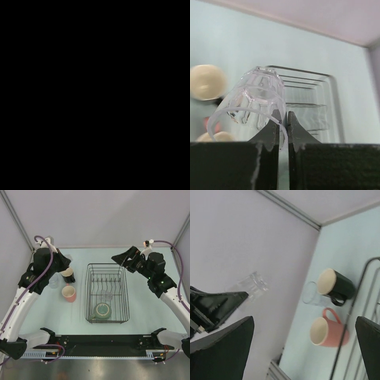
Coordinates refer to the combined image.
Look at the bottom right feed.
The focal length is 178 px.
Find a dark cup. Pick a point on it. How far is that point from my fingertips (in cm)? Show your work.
Where the fingertips would meet: pixel (304, 319), depth ~ 14.9 cm
Dark cup: pixel (336, 286), depth ~ 50.8 cm
Forward = object depth - fingertip depth = 50.8 - 14.9 = 35.9 cm
Right of the fingertips ~ 8.9 cm
Down from the fingertips ~ -5.4 cm
Distance = sqrt(forward**2 + right**2 + down**2) = sqrt(35.9**2 + 8.9**2 + (-5.4)**2) = 37.4 cm
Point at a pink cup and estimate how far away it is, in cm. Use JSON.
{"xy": [328, 333], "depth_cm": 48.0}
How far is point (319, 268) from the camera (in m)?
0.780
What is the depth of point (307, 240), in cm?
91.6
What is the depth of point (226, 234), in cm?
71.2
